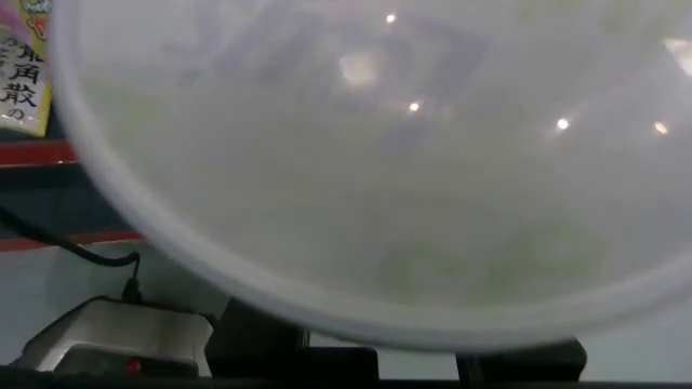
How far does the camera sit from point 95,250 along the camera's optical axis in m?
0.950

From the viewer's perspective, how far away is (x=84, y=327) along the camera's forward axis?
721 mm

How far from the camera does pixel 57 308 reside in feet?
3.000

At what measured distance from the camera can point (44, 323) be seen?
0.904 m

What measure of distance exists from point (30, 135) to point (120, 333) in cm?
42.0

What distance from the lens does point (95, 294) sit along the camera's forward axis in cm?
93.1

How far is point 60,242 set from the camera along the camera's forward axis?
2.965ft

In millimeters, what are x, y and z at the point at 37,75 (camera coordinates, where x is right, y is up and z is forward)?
(-469, 184, 541)

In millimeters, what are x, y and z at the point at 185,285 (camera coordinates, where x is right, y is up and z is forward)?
(-441, -256, 987)

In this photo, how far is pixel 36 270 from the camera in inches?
36.57

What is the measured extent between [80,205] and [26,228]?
133 mm

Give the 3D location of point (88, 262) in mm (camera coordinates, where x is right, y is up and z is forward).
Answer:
(-684, -182, 945)

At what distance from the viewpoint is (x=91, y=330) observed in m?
0.720

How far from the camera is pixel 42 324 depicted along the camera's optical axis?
903 mm
